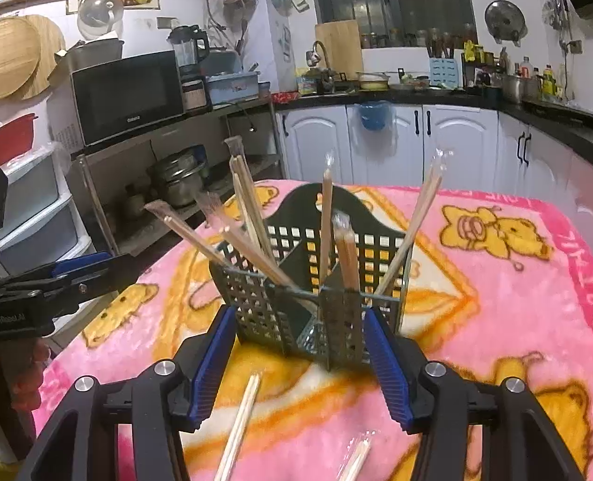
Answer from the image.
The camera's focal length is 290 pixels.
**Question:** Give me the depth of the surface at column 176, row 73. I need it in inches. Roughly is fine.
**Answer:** Somewhere near 33 inches.

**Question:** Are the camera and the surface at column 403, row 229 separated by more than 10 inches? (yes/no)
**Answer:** yes

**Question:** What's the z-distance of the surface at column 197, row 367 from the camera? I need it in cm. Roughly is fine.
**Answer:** I'd estimate 8 centimeters.

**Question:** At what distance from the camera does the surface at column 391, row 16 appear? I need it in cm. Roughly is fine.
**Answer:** I'd say 150 centimeters.

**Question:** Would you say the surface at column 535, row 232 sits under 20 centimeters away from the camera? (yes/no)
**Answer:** no

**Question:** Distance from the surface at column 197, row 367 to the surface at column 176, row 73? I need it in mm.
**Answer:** The distance is about 1078 millimeters.

